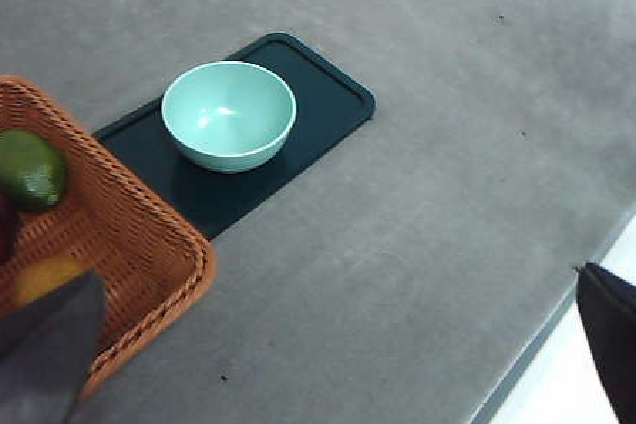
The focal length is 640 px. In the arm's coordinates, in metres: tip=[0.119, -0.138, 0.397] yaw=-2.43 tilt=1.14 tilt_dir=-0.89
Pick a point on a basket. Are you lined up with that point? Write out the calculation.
Basket: pixel (154, 239)
Where the gripper would land if lowered straight down: below the picture
Error right in the picture ≈ -0.130 m
Error up in the picture ≈ 0.232 m
Picture right, in the arm's axes = (cos(yaw), sin(yaw)) = (cos(-2.43), sin(-2.43)) = (-0.757, -0.653)
Picture up, in the arm's axes = (-sin(yaw), cos(yaw)) = (0.653, -0.757)
Move = error right × picture right + error up × picture up = -0.130 × (-0.757, -0.653) + 0.232 × (0.653, -0.757) = (0.250, -0.091) m
Goal = tip + move = (0.119, -0.138) + (0.250, -0.091) = (0.369, -0.229) m
Distance to move = √(0.250² + (-0.091)²) = 0.266 m
Lined up (within 0.02 m)? 0.266 ≥ 0.02, so no
